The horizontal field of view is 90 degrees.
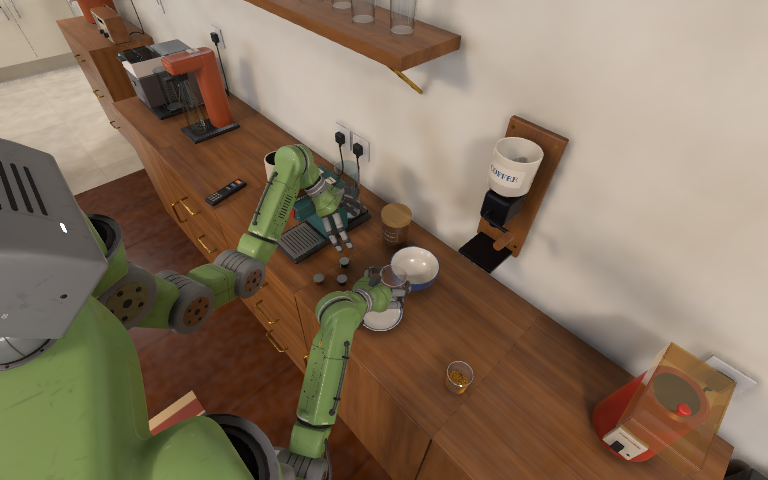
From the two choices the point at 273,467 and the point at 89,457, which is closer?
the point at 89,457

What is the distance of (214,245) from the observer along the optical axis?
1.747 metres

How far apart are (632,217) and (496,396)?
521 millimetres

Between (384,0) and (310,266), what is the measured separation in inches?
30.60

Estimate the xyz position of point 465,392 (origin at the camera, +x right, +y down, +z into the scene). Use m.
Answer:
(0.204, 0.382, 0.957)

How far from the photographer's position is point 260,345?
76.96 inches

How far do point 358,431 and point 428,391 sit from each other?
65.3 cm

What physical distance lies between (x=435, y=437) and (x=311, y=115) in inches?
48.33

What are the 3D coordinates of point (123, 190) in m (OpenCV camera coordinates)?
(-1.871, -0.355, 2.745)

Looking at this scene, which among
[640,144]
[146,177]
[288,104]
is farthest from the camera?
[146,177]

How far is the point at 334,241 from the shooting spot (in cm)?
104.0

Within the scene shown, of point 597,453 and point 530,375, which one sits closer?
point 597,453

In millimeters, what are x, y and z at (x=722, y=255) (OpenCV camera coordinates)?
(632, 29, 714)

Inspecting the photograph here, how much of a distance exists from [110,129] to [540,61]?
12.157 feet

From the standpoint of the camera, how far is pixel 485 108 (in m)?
0.930

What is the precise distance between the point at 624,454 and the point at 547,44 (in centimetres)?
88.0

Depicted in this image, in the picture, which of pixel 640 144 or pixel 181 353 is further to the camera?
pixel 181 353

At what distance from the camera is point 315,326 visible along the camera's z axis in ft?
3.785

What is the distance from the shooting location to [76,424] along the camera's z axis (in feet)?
0.981

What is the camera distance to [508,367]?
1006mm

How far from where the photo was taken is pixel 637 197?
2.538ft

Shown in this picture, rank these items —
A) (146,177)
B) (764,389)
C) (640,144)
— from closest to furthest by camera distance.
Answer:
(640,144) < (764,389) < (146,177)

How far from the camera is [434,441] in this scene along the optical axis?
886mm
